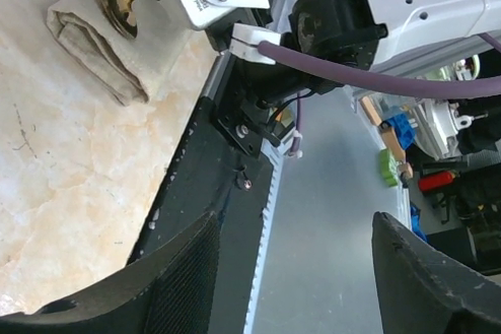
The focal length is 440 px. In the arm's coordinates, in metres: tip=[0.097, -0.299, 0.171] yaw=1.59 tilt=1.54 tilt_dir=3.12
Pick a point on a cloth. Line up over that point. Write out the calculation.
Cloth: pixel (129, 62)
Where the gripper would land: (28, 309)
Offset right in the picture ~ -0.010 m (as if seen from straight overhead; perspective puts the point's pixel right of the landing spot)
Offset up in the picture ~ 0.156 m
Picture right, in the arm's axes = (cos(yaw), sin(yaw)) = (cos(1.59), sin(1.59)) = (-0.019, 1.000)
Picture up, in the arm's axes = (-sin(yaw), cos(yaw)) = (-1.000, -0.019)
Move = offset right * picture right + offset up * picture up = -0.010 * (-0.019, 1.000) + 0.156 * (-1.000, -0.019) = (-0.156, -0.013) m
Target = tip + move = (0.097, -0.299) + (-0.156, -0.013) = (-0.059, -0.312) m
Length of the move = sqrt((-0.156)**2 + (-0.013)**2) = 0.157 m
Lined up before the move (within 0.02 m)? 0.157 >= 0.02, so no
